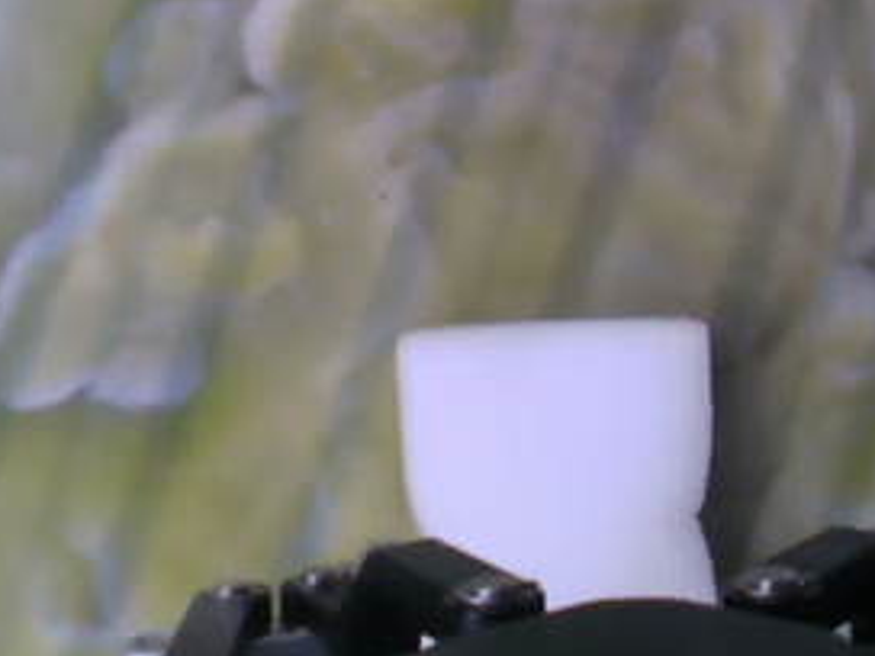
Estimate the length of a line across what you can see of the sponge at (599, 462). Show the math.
Physical size: about 6.6 cm
Endpoints: (407, 465), (706, 461)
Size in pixels = sqrt((706 - 407)^2 + (465 - 461)^2) = 299 px
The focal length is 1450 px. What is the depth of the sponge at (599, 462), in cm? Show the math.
Depth = focal length * physical size / size in pixels = 1450 * 6.6 / 299 = 32.0 cm
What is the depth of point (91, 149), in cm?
34.9
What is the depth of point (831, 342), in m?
0.35
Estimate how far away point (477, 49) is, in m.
0.35
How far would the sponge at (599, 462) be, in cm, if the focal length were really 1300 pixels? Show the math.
Depth = focal length * physical size / size in pixels = 1300 * 6.6 / 299 = 28.7 cm
